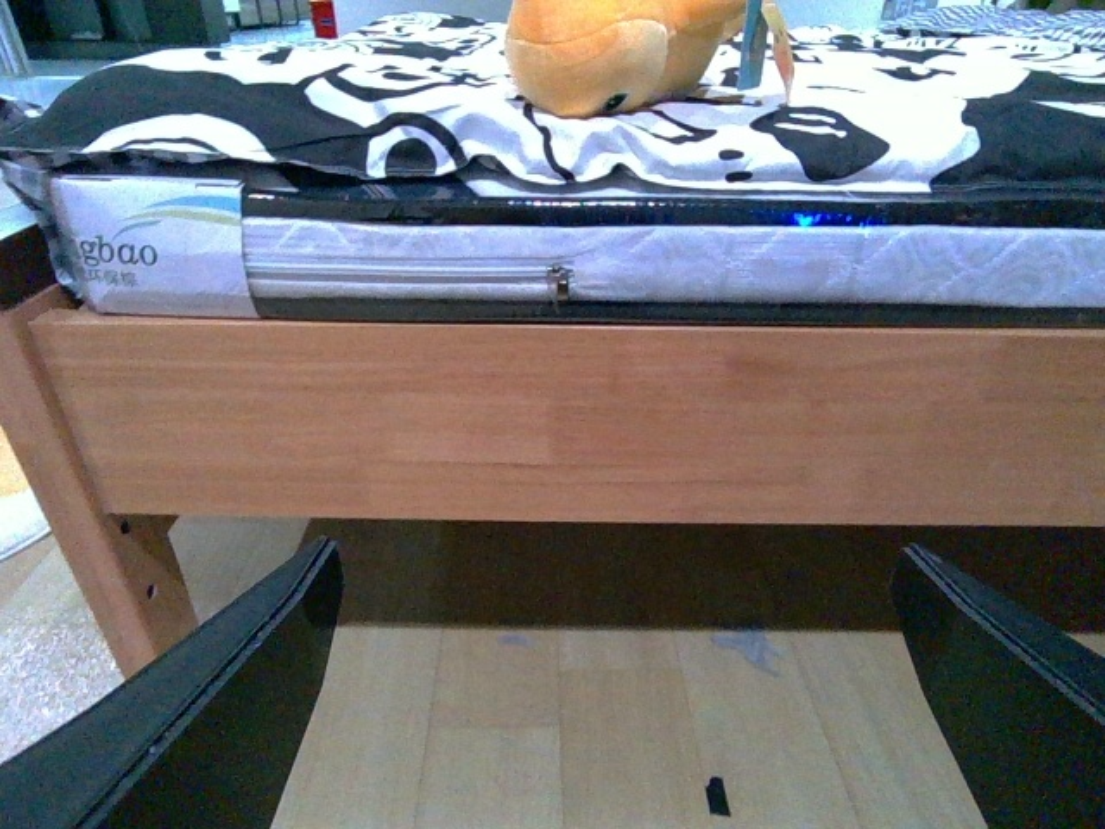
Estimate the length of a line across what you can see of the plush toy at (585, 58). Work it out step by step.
Actual size ≈ 13.4 cm
Edge pixels: (508, 58), (710, 58)
Size in pixels = 710 - 508 = 202 px
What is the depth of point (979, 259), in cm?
42.1
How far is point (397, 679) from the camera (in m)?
0.730
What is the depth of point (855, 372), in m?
0.464
